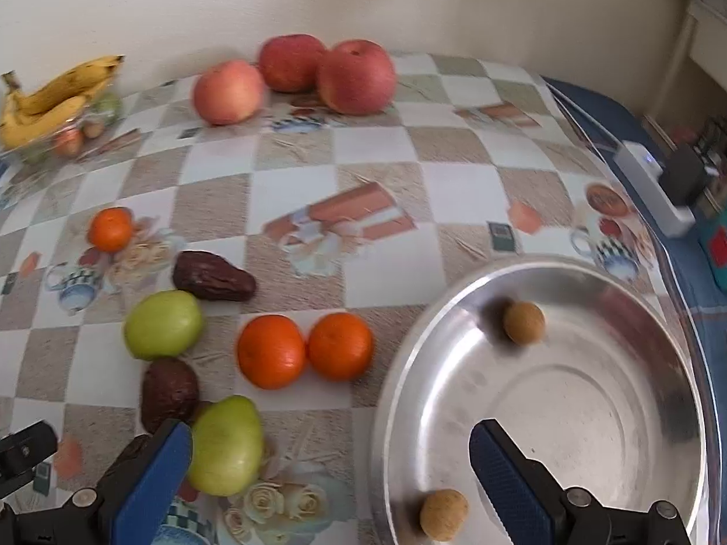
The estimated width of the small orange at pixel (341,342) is 1.3 inches.
